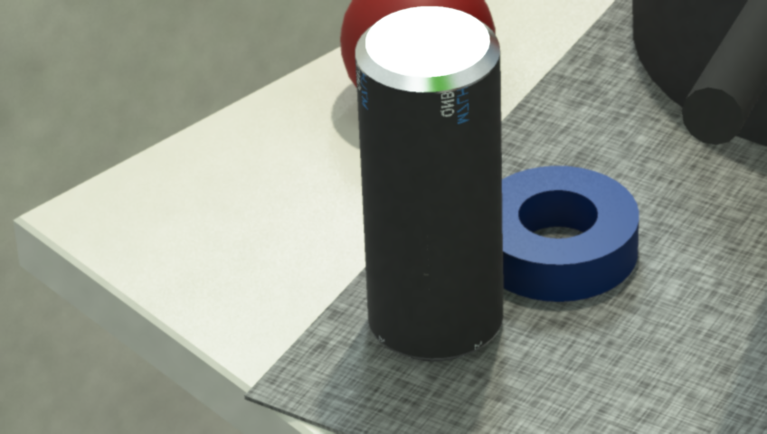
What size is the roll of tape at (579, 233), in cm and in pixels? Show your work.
Actual size ~ 5.3 cm
Endpoints: (503, 233), (638, 233)
Apparent size = 638 - 503 = 135 px
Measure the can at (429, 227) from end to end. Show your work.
Actual size ~ 13.9 cm
Endpoints: (427, 7), (431, 361)
Apparent size = sqrt((431 - 427)**2 + (361 - 7)**2) = 354 px
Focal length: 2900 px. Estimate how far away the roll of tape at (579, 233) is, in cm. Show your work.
Distance from the camera = focal length * actual size / apparent size = 2900 * 5.3 / 135 = 113.9 cm
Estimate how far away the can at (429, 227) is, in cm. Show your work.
Distance from the camera = focal length * actual size / apparent size = 2900 * 13.9 / 354 = 113.9 cm
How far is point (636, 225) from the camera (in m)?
1.154
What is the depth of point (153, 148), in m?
1.243
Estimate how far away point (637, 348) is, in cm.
112.4
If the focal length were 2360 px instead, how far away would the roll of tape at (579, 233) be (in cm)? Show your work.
Distance from the camera = focal length * actual size / apparent size = 2360 * 5.3 / 135 = 92.7 cm
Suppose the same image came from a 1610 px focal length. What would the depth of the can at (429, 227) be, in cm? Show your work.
Distance from the camera = focal length * actual size / apparent size = 1610 * 13.9 / 354 = 63.2 cm
